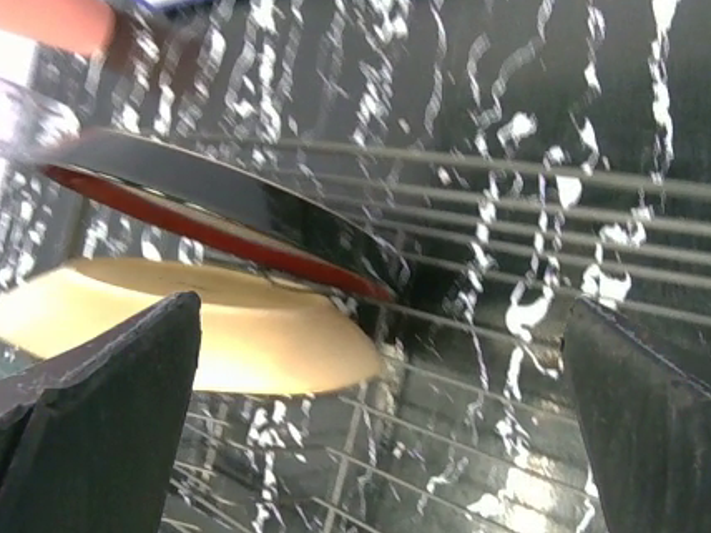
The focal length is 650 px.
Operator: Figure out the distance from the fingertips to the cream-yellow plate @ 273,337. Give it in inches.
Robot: 5.7 in
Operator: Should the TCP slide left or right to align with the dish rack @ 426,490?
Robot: right
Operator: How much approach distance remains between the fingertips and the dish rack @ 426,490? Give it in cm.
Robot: 3.9 cm
